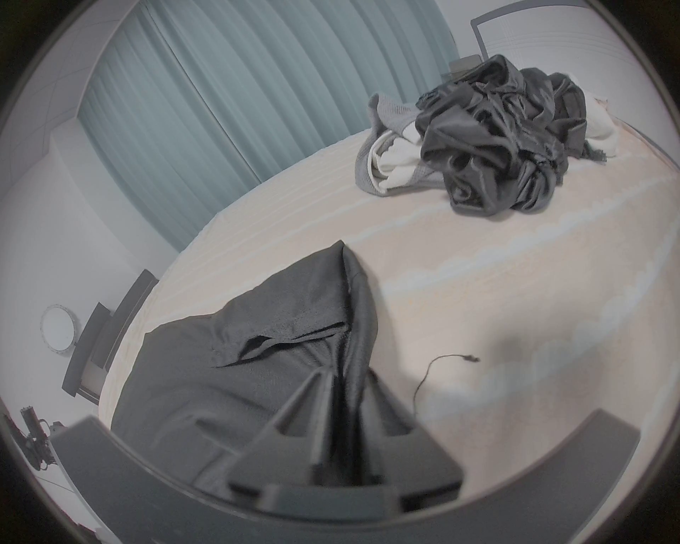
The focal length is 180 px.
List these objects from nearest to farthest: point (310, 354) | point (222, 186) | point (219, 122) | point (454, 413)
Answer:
point (454, 413) < point (310, 354) < point (219, 122) < point (222, 186)

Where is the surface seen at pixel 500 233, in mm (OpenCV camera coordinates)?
(123, -29, 110)

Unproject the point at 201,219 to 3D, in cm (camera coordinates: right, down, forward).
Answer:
(-144.4, -56.1, 160.3)

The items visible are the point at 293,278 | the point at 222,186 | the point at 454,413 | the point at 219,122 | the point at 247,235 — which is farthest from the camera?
the point at 222,186

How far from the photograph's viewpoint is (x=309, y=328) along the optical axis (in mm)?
111

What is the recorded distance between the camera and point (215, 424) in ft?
0.292

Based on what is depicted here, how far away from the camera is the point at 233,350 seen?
0.134 m

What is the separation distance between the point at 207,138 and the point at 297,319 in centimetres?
175.1

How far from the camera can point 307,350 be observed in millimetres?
109

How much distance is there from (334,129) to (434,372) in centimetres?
141.9

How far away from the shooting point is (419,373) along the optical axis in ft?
0.272

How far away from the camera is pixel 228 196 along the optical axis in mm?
1433

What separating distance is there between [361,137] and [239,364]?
0.796m

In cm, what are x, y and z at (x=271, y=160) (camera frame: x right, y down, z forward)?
(-51.7, -85.7, 121.8)

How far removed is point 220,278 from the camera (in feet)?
0.933

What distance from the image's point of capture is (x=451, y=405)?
2.61 inches

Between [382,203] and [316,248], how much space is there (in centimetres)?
9.6

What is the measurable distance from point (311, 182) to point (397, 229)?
1.104ft

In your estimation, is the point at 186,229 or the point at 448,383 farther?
the point at 186,229

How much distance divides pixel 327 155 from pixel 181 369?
75.6cm

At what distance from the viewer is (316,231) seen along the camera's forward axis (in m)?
0.231

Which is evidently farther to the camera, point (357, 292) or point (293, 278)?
point (293, 278)

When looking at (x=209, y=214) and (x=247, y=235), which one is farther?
(x=209, y=214)
